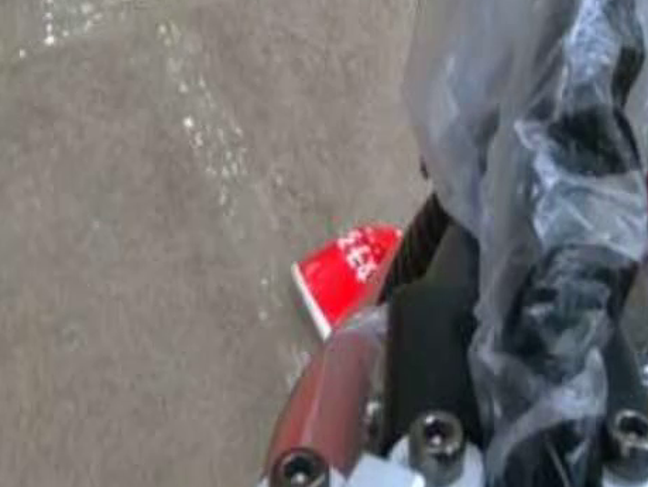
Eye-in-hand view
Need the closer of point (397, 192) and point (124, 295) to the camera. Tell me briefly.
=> Point (124, 295) is in front.
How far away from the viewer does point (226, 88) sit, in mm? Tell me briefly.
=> Depth: 594mm.
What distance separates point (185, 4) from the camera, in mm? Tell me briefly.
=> About 611mm from the camera.
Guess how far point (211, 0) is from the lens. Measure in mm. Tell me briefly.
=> Maybe 619mm.
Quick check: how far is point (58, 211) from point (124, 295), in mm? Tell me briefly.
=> 65mm or so.
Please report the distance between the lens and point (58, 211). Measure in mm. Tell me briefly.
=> Close to 521mm.
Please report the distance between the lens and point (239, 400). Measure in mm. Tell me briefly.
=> The depth is 507mm.
